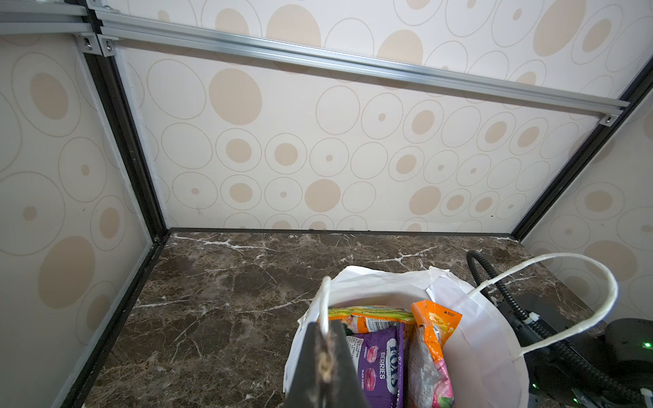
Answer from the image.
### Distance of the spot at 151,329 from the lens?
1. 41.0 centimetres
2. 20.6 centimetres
1

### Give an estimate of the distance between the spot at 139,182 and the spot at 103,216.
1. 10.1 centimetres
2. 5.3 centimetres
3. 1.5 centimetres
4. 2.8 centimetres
1

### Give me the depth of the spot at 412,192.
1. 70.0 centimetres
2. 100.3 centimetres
1

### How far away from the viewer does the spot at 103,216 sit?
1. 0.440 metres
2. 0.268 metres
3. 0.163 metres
1

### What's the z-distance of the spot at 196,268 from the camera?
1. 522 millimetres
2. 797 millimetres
1

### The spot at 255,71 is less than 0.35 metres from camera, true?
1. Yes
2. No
2

